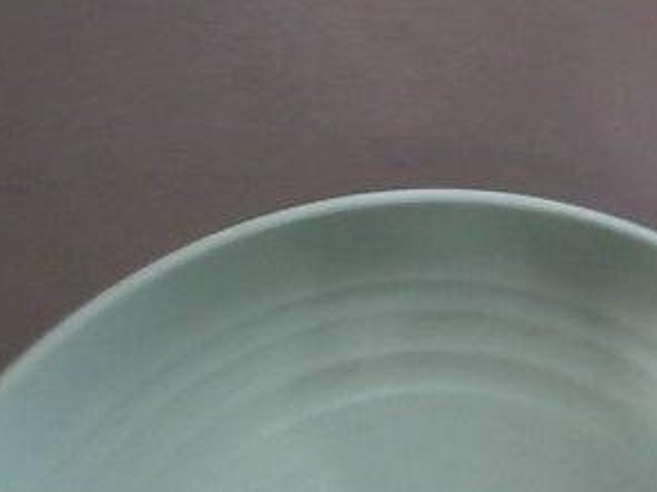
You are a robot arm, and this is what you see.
From the spot at pixel (x=190, y=199), how far is the spot at pixel (x=270, y=246)?
Options: 1.6 centimeters | 16.3 centimeters | 3.5 centimeters | 7.5 centimeters
Answer:
3.5 centimeters
What's the camera's distance to the spot at pixel (x=246, y=181)?
Options: 23.0 centimeters | 39.4 centimeters
Answer:
23.0 centimeters
how far between the spot at pixel (x=246, y=181) and the spot at pixel (x=609, y=428)
Options: 16.3 centimeters | 9.5 centimeters
Answer:
9.5 centimeters
How far does the camera sit from the spot at pixel (x=190, y=199)?
Options: 37.8 centimeters | 62.4 centimeters | 22.9 centimeters
Answer:
22.9 centimeters
Calculate the distance from the spot at pixel (x=633, y=448) to the spot at pixel (x=439, y=370).
Options: 4.5 centimeters | 7.1 centimeters | 2.9 centimeters
Answer:
4.5 centimeters
The spot at pixel (x=439, y=370): more than 50 centimeters from the lens or not?
Options: Yes | No
Answer:
No
